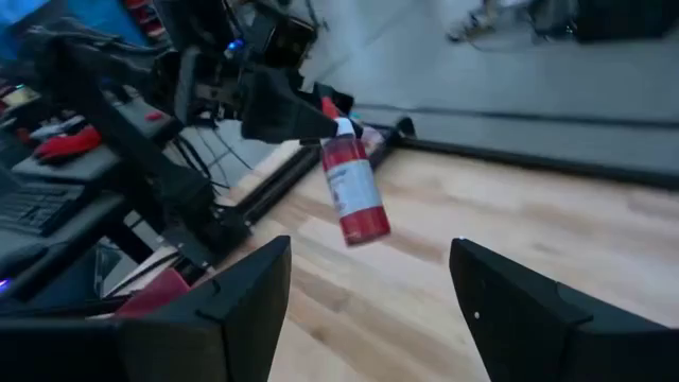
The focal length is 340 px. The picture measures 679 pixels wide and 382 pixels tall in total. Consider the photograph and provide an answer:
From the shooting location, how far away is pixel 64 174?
0.908 m

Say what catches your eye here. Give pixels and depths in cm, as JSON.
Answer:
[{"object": "bottle", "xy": [355, 191], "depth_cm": 25.8}]

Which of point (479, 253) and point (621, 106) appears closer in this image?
point (479, 253)

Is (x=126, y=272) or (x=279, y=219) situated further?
(x=126, y=272)

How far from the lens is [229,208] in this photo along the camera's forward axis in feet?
2.288

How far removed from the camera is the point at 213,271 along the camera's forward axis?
0.635 metres

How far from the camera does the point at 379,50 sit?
386.6 centimetres

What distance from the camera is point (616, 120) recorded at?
6.088ft

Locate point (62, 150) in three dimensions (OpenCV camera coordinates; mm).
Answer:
(-792, -121, 972)

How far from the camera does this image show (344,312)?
0.477m

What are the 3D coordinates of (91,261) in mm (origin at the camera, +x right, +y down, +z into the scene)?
(-1116, 309, 1535)

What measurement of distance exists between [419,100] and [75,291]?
2453 millimetres

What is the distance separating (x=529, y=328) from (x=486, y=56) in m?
3.270

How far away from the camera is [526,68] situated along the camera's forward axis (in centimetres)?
251.6

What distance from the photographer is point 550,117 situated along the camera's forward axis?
6.820 ft

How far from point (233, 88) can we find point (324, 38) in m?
5.087

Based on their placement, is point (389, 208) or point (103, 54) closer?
point (103, 54)

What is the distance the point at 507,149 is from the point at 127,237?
1.472 m
